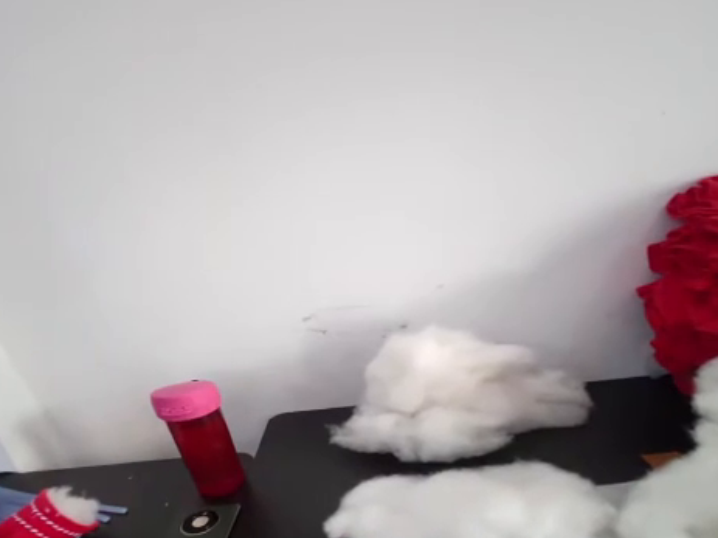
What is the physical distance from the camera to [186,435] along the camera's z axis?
0.529 meters

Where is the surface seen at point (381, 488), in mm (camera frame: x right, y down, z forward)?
(24, 298, 458)

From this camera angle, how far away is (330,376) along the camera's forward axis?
0.722m

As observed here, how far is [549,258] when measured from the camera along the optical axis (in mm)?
797

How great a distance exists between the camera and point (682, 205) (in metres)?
0.662

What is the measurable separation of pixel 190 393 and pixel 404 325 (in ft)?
1.131

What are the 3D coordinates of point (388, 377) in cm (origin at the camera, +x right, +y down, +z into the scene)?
(3.6, 17.3, 56.1)

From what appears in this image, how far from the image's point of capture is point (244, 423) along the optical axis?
28.88 inches

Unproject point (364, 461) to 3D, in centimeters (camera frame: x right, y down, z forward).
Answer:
(0.7, 33.0, 58.5)

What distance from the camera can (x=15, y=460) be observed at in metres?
0.665

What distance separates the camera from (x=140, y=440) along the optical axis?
2.838ft

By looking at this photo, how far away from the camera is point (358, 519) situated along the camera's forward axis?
1.332 feet

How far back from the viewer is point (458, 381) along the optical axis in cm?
56.2

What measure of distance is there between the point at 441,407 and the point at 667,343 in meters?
0.317
